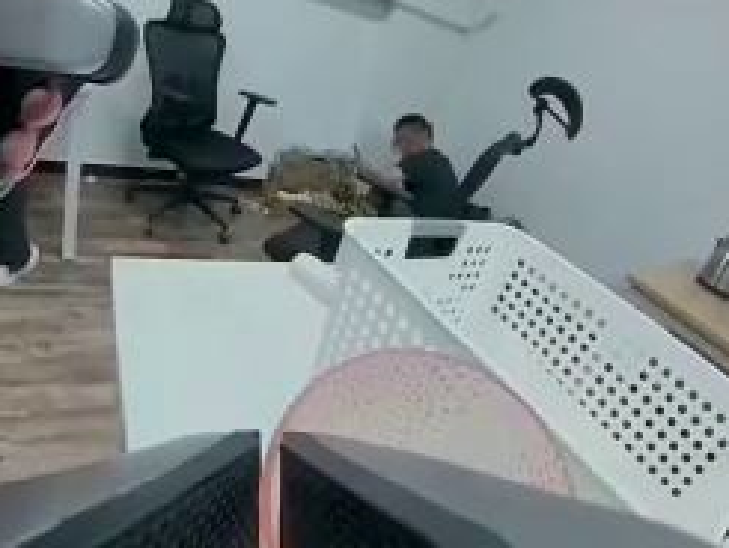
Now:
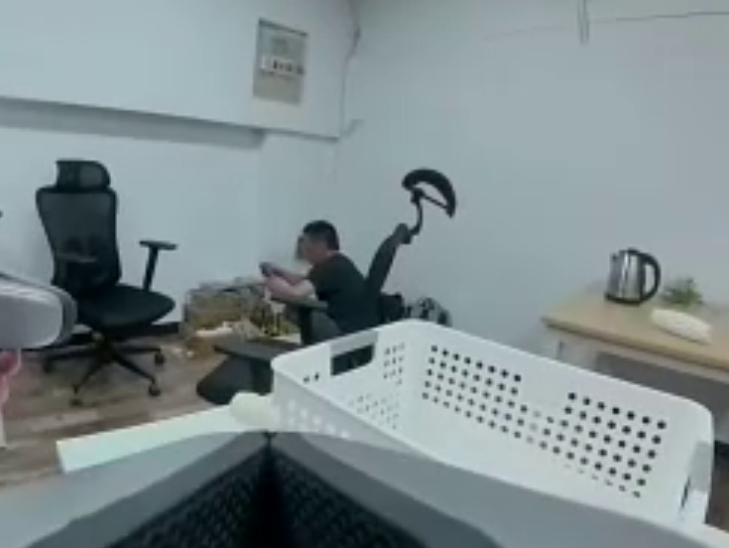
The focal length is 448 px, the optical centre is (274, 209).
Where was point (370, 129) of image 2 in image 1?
[507, 27]
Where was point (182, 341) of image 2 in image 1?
[262, 197]
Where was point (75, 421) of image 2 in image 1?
[144, 249]
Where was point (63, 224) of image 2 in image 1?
[167, 59]
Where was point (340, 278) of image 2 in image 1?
[432, 173]
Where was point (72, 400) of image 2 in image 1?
[146, 230]
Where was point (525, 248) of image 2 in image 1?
[630, 201]
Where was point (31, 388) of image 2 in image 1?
[108, 211]
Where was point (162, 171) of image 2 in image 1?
[277, 25]
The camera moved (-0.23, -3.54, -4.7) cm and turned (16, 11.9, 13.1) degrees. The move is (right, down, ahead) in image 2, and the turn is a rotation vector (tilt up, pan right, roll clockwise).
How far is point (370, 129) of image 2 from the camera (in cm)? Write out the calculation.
Same point in image 1: (507, 27)
Lens distortion: too large to triangulate
Depth ≈ 346.7 cm
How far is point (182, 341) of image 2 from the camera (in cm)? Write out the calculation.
Same point in image 1: (262, 197)
Lens distortion: small
Corrected for the turn = (262, 197) rotated by (-16, -11.9, -13.1) degrees = (178, 340)
Shift in x = 178 − 182 = -4 px, too small to triangulate
Depth ≈ 291.8 cm
